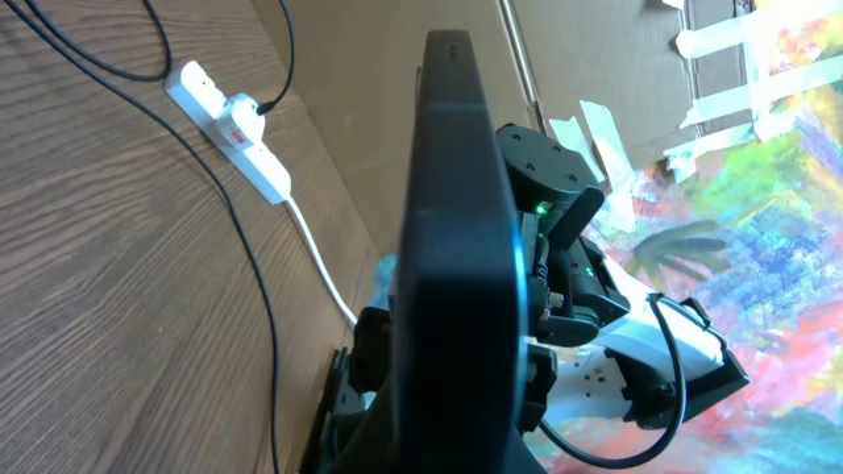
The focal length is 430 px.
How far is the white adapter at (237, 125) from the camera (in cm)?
54.3
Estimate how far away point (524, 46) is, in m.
0.823
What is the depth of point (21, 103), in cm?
31.2
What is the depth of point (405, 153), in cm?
91.5
